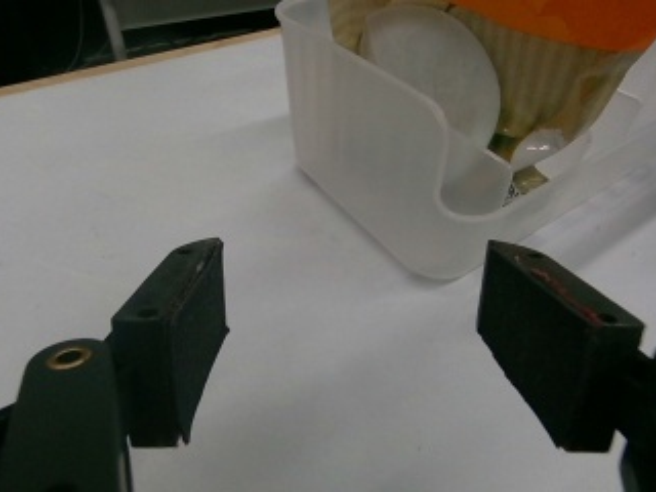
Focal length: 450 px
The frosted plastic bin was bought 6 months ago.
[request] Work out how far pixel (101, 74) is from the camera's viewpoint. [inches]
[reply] 13.7 inches
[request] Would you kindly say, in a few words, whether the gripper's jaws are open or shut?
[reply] They are open
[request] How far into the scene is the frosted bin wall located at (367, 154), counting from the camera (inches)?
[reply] 7.9 inches
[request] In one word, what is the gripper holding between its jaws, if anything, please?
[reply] Nothing
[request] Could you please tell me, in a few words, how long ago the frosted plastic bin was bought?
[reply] 6 months ago
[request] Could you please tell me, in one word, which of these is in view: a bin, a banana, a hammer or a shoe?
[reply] Bin
